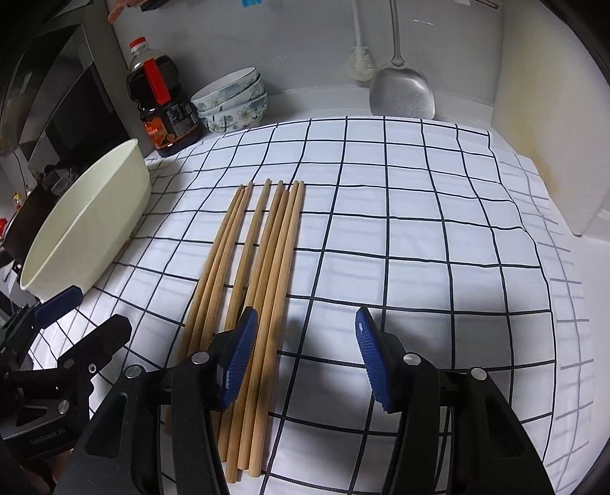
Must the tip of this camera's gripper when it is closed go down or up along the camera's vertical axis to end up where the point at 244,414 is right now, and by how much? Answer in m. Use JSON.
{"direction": "down", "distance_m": 0.052}

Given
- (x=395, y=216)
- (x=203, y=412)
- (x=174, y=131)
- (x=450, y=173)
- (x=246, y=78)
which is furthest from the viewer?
(x=174, y=131)

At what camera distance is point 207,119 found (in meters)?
0.284

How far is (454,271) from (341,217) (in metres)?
0.099

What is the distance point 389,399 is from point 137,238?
29.2cm

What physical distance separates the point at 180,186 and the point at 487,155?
39.1 cm

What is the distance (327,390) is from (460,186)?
0.216 meters

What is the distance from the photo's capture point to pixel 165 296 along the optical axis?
172 mm

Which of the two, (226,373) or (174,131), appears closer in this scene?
(226,373)

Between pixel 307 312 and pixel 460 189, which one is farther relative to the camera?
pixel 460 189

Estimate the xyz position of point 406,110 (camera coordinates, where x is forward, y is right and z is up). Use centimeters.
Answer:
(24.1, 13.1, 19.6)

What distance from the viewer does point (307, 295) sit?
0.153 meters

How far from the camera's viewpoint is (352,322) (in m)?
0.138

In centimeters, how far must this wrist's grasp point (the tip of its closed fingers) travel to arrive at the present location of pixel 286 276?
4.3

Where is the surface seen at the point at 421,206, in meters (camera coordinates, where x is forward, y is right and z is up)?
(0.180, 0.099, 0.046)

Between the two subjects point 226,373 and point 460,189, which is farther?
point 460,189

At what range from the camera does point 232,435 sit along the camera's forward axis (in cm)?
10.2

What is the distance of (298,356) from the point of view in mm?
131

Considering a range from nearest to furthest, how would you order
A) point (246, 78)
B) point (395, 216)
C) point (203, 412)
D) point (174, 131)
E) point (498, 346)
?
point (203, 412) → point (498, 346) → point (395, 216) → point (246, 78) → point (174, 131)

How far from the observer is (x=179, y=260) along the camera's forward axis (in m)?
0.193

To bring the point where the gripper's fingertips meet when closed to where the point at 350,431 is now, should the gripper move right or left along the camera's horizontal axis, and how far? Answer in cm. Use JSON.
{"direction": "right", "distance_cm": 2.3}

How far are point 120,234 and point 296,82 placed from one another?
0.361 m

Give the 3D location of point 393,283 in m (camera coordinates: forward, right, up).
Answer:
(0.148, 0.058, -0.015)

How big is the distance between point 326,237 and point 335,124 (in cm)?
16.8

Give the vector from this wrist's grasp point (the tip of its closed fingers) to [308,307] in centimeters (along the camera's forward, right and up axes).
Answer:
(1.9, 0.0, 0.6)

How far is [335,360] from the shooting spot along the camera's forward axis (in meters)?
0.126

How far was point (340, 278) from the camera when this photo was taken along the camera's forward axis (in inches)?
6.18
